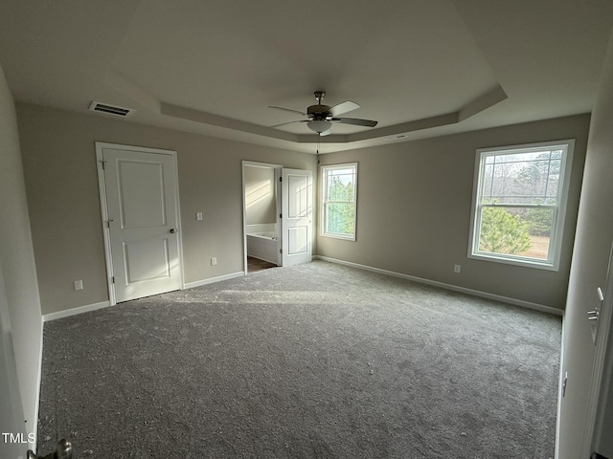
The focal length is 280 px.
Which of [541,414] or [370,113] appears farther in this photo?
[370,113]

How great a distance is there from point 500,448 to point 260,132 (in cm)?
428

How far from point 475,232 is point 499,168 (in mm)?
930

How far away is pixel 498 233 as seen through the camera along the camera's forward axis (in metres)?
3.88

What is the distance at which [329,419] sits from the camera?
183 cm

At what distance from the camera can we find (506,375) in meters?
2.28

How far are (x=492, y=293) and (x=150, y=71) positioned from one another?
4849mm

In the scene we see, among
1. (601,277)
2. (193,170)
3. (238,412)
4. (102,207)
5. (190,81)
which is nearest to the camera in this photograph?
(601,277)

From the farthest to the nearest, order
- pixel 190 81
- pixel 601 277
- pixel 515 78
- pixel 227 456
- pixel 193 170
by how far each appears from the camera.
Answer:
pixel 193 170 > pixel 190 81 > pixel 515 78 > pixel 227 456 > pixel 601 277

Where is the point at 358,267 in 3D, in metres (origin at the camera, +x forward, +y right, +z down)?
(5.59, 1.05, 0.76)

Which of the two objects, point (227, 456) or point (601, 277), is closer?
point (601, 277)

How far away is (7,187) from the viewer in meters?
1.84

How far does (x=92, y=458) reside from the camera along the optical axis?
155cm

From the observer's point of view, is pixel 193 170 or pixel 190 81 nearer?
pixel 190 81

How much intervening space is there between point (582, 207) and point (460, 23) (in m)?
1.94

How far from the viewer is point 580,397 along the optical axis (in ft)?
3.42

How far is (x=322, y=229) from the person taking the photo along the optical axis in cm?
623

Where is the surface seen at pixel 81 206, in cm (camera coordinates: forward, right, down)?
(330, -266, -28)

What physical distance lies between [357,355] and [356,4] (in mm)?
2643

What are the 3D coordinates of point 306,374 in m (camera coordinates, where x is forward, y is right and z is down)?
(2.27, 0.00, 1.18)

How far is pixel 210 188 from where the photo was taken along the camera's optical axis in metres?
4.45

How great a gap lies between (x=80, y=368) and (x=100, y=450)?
1.00 meters

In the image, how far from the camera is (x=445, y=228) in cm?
433
